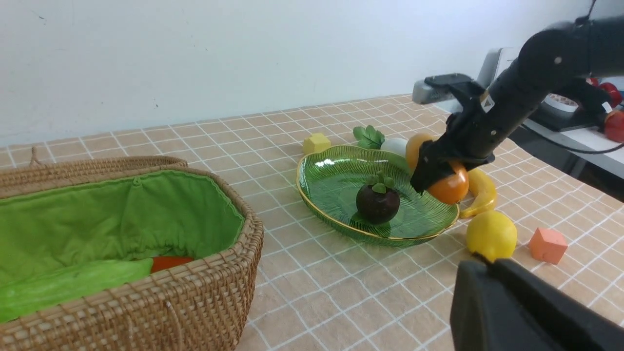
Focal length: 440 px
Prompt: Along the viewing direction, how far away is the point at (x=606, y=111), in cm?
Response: roughly 130.4 cm

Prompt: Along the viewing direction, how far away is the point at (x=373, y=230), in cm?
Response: roughly 64.9 cm

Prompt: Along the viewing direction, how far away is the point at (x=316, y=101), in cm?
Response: roughly 104.3 cm

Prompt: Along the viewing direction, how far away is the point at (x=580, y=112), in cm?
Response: roughly 134.0 cm

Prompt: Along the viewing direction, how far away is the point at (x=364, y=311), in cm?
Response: roughly 51.4 cm

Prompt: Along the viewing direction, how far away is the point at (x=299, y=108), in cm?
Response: roughly 102.0 cm

